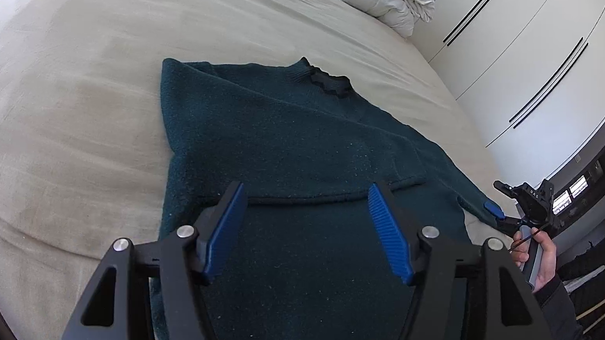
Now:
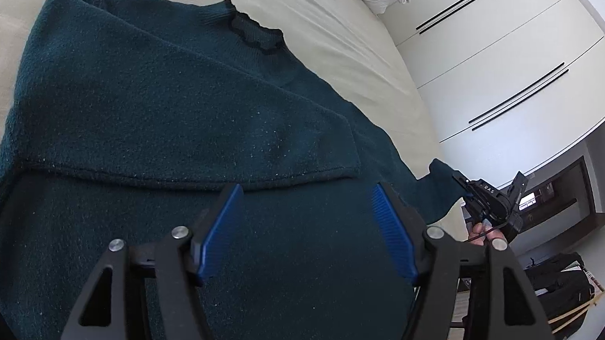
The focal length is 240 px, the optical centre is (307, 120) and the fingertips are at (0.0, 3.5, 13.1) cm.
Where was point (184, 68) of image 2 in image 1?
[295, 118]
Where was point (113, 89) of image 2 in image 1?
[253, 139]
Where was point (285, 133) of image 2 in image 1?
[371, 156]
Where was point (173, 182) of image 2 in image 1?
[313, 198]
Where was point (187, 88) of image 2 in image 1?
[302, 132]
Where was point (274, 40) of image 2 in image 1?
[343, 86]
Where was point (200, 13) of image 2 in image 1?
[289, 73]
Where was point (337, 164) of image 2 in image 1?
[410, 174]
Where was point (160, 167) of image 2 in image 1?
[303, 189]
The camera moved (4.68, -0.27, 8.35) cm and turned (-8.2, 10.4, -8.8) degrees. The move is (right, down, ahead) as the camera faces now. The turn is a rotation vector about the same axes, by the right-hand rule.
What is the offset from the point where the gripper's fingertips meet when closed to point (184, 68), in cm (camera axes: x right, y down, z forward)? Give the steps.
Same point in image 1: (295, 118)
Lens distortion: too large to triangulate
Depth by eye: about 18.5 cm
Right of the camera: about -10.7 cm
Down from the camera: about -4.5 cm
Offset = (right, down, depth) - fingertips = (-10.7, -4.5, 18.5) - (0.0, 3.5, 13.1) = (-10.7, -8.0, 5.4) cm
Between the fingers? no
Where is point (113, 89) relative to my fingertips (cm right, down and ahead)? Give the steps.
Same point in image 1: (253, 139)
Lens distortion: too large to triangulate
Depth by eye: about 12.8 cm
Right of the camera: about -13.8 cm
Down from the camera: about -2.2 cm
Offset = (right, down, depth) - fingertips = (-13.8, -2.2, 12.8) - (0.0, 3.5, 13.1) = (-13.8, -5.7, -0.3) cm
Between the fingers? no
